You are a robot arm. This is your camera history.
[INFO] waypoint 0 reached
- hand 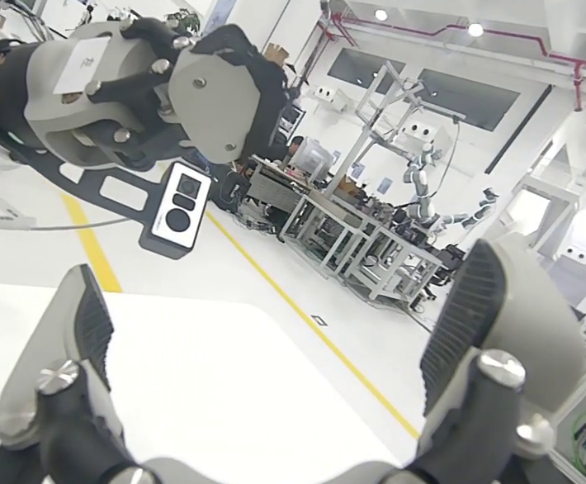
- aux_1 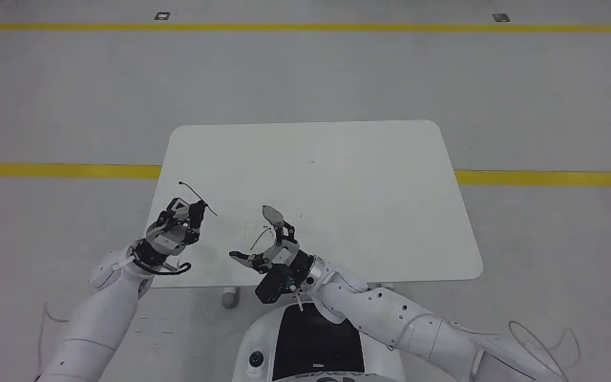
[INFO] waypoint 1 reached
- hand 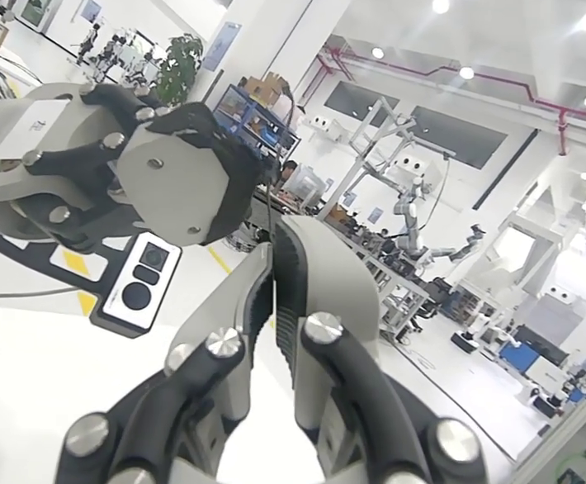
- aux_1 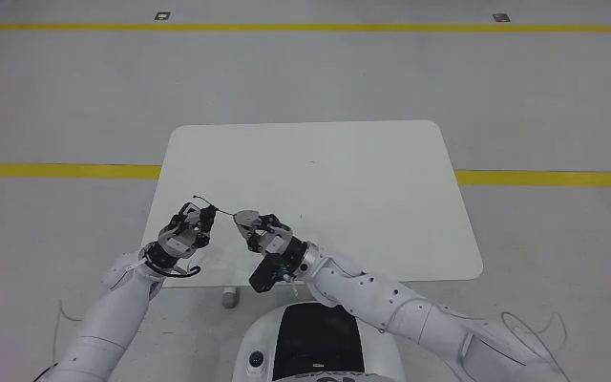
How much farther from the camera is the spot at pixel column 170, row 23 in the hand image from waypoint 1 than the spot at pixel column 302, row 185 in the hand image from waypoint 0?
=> 7.7 feet.
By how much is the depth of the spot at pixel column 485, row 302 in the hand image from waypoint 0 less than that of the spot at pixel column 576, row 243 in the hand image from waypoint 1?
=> 22.0 feet.
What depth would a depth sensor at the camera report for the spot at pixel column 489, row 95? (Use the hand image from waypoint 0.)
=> 21.5 feet.
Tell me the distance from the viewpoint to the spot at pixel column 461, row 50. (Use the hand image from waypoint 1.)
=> 20.9 feet.
